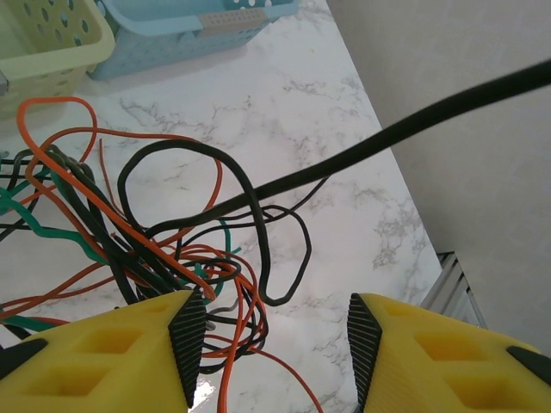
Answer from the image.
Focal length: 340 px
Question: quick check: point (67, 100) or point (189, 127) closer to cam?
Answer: Point (67, 100) is nearer.

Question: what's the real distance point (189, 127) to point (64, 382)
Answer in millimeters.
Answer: They're about 277 millimetres apart.

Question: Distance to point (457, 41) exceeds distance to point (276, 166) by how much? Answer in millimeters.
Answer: Looks like 135 millimetres.

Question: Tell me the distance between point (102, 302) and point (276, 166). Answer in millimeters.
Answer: ~220 millimetres

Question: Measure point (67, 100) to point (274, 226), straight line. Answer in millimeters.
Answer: Around 211 millimetres.

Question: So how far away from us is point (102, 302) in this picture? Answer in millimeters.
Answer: Around 231 millimetres.

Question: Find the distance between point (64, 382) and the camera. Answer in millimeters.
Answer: 60 millimetres or so.

